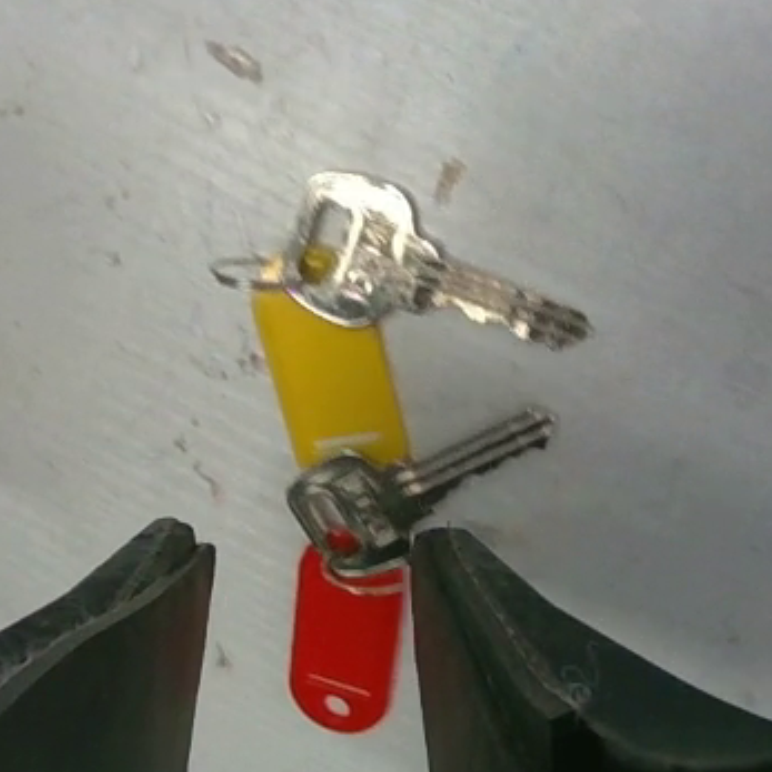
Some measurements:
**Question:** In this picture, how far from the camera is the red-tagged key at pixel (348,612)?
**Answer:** The red-tagged key at pixel (348,612) sits about 19.6 cm away.

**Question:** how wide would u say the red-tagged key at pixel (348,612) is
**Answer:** Somewhere near 2.2 cm.

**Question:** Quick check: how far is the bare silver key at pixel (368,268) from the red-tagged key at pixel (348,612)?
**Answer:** Looks like 7.1 cm.

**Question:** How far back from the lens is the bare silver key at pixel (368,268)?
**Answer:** Approximately 16.9 cm.

